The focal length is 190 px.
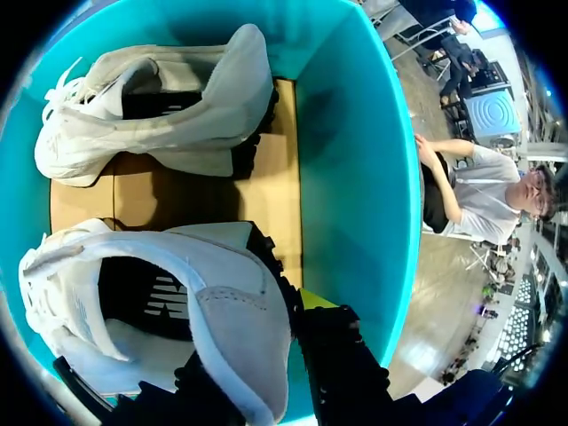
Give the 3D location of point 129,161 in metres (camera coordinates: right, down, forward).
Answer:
(-0.161, -0.058, 0.142)

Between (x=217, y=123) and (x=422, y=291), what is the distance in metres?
2.362

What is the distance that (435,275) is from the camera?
1654mm

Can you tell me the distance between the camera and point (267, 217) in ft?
0.620

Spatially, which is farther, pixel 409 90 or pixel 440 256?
pixel 440 256

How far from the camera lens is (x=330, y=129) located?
13.5 centimetres

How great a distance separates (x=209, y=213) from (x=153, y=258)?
114mm

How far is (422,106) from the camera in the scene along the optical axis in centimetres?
143.5

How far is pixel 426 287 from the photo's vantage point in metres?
1.603

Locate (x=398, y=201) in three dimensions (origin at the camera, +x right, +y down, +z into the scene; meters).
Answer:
(0.059, -0.008, 0.082)

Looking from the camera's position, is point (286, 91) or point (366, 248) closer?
point (366, 248)

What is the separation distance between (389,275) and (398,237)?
22 mm

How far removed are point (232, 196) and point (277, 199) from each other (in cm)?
4.6

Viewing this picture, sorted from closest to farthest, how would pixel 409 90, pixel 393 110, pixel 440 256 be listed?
pixel 393 110
pixel 409 90
pixel 440 256

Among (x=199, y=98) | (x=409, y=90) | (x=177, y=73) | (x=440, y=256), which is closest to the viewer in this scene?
(x=177, y=73)

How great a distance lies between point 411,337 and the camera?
1.657 metres

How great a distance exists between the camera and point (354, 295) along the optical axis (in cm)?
11.7

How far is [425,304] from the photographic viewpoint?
165.5 cm

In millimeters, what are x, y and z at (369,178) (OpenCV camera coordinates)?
(52, -23, 102)

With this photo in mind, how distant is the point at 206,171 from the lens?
15.8 cm

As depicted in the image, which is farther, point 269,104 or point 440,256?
point 440,256

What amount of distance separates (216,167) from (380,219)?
135mm

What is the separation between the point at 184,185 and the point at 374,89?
0.579 feet
